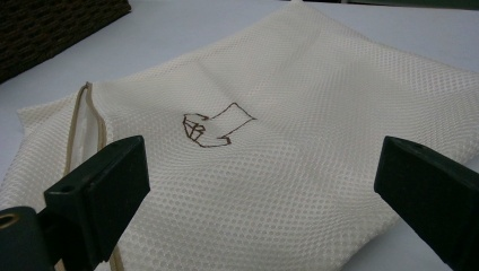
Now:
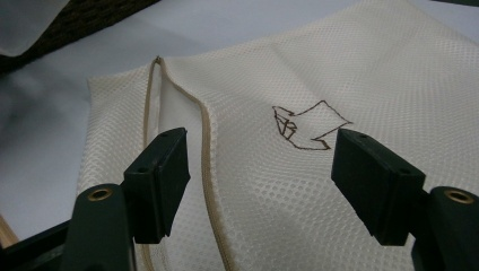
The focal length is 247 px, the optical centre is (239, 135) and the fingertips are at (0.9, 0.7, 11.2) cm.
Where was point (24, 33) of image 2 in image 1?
out of view
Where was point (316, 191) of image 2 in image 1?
[210, 181]
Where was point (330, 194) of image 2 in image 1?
[222, 182]
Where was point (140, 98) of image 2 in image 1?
[67, 123]
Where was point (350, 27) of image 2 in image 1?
[264, 35]
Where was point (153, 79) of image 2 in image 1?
[80, 104]
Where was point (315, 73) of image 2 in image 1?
[232, 80]
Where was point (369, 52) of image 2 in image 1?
[279, 55]
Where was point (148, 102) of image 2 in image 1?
[74, 125]
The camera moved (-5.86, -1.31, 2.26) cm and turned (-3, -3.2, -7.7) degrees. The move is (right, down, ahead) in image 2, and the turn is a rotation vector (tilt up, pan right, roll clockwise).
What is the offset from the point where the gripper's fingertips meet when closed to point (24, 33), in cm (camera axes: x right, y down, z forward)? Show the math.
Same point in image 1: out of view, so can't triangulate
Depth: about 16.7 cm
Right of the camera: about -14.7 cm
Down from the camera: about -7.0 cm
Offset = (right, down, depth) - fingertips = (-14.7, -7.0, 16.7) - (0.9, 0.7, 11.2) = (-15.6, -7.7, 5.5) cm
If I closed now, would that point be between the fingertips? no
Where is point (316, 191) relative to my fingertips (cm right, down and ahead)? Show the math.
Same point in image 1: (210, 181)
Lens distortion: small
Without the rotation = (210, 181) rotated by (3, 3.2, 7.7) degrees = (219, 164)
Disparity in x = 219 - 316 = -97 px
Pixels from centre = 219 - 239 = -20 px
Depth = (focal length * move right - pixels from centre * move ahead) / disparity = (247 * (-5.86) - (-20) * 2.26) / (-97) = (-1447.42 - (-45.2)) / (-97) = -1402.22 / (-97) = 14.5 cm
Right of the camera = (x - centre x) * depth / focal length = (316 - 239) * 14.5 / 247 = 4.5 cm
Down from the camera = (y - centre y) * depth / focal length = (191 - 135) * 14.5 / 247 = 3.3 cm
Offset = (right, down, depth) - fingertips = (4.5, 3.3, 14.5) - (0.9, 0.7, 11.2) = (3.6, 2.6, 3.3) cm
If I closed now, would that point be between the fingertips? no
